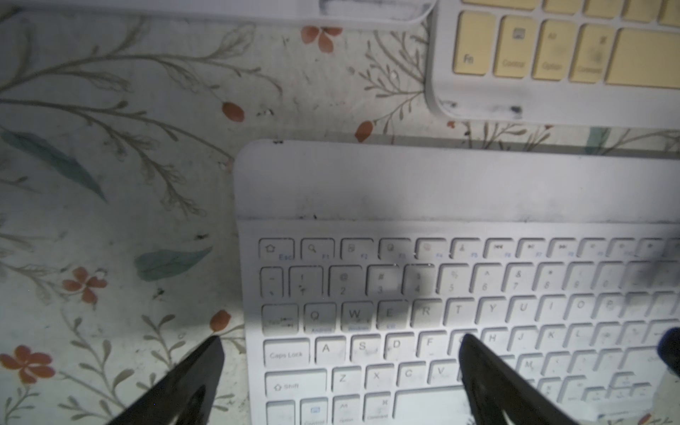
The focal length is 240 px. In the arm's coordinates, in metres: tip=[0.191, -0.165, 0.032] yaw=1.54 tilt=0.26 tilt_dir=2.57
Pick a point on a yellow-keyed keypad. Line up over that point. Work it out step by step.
Yellow-keyed keypad: at (573, 55)
Going straight down, the gripper lands at: (336, 328)
Gap right in the picture ~ 0.095 m
Gap up in the picture ~ 0.105 m
Picture right, in the arm's axes = (cos(yaw), sin(yaw)) = (cos(1.54), sin(1.54)) = (0.031, 1.000)
Picture up, in the arm's axes = (-sin(yaw), cos(yaw)) = (-1.000, 0.031)
Move = gap right * picture right + gap up * picture up = 0.095 * (0.031, 1.000) + 0.105 * (-1.000, 0.031) = (-0.102, 0.098) m
Target = tip + move = (0.191, -0.165) + (-0.102, 0.098) = (0.089, -0.067) m
Length of the move = sqrt((-0.102)**2 + 0.098**2) = 0.141 m
Lined up already (within 0.02 m)? 0.141 >= 0.02, so no
